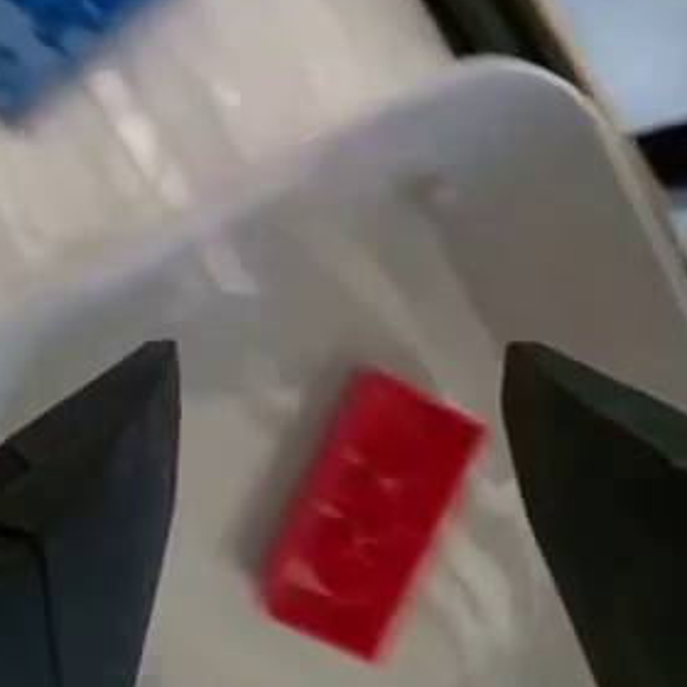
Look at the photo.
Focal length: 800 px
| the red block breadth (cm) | 4 |
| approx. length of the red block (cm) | 7 |
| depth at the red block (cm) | 20 |
